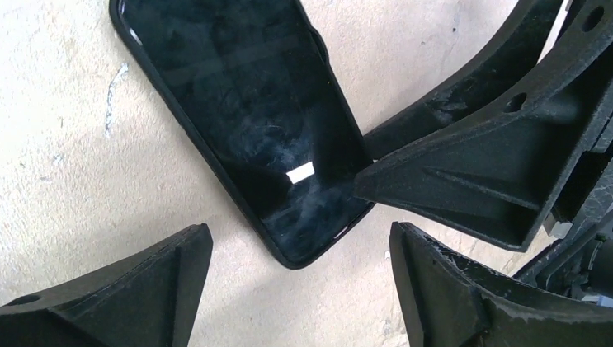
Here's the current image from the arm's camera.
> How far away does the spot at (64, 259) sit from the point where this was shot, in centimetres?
14.3 centimetres
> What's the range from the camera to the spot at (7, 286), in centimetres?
13.5 centimetres
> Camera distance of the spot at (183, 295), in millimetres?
121 millimetres
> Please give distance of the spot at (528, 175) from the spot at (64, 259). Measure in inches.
7.5 inches
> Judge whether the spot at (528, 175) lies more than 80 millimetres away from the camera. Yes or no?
yes
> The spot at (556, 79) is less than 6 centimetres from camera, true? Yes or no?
no
